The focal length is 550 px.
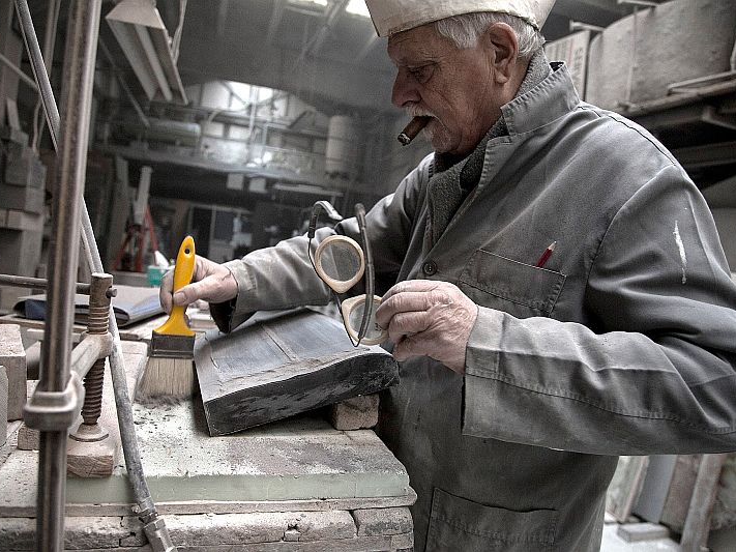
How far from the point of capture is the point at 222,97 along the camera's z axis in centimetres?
888

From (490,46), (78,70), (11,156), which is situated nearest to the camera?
(78,70)

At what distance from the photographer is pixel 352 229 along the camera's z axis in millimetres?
1611

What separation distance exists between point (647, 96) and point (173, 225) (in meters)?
9.54

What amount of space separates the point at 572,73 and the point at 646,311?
3.37m

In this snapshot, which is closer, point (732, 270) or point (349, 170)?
point (732, 270)

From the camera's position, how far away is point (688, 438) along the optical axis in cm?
88

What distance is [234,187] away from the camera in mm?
9396

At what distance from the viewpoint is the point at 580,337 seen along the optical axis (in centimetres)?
91

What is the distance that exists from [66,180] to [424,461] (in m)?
0.97

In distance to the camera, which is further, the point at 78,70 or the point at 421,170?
the point at 421,170

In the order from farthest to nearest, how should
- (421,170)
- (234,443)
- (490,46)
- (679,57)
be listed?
(679,57)
(421,170)
(490,46)
(234,443)

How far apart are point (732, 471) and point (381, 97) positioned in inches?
117

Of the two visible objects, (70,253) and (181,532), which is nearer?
(70,253)

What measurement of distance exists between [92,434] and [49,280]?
48 centimetres

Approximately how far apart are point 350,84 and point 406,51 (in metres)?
2.62

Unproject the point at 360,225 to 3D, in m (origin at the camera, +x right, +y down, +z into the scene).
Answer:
(-0.01, -0.09, 0.98)

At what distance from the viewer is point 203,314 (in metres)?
2.45

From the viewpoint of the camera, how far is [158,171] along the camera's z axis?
398 inches

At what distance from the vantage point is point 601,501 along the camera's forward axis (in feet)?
4.22

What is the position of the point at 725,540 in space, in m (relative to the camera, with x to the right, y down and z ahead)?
(2.07, 1.53, 3.21)

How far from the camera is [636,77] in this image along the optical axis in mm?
3496

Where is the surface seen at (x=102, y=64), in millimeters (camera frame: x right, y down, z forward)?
(-2680, -2136, 5589)
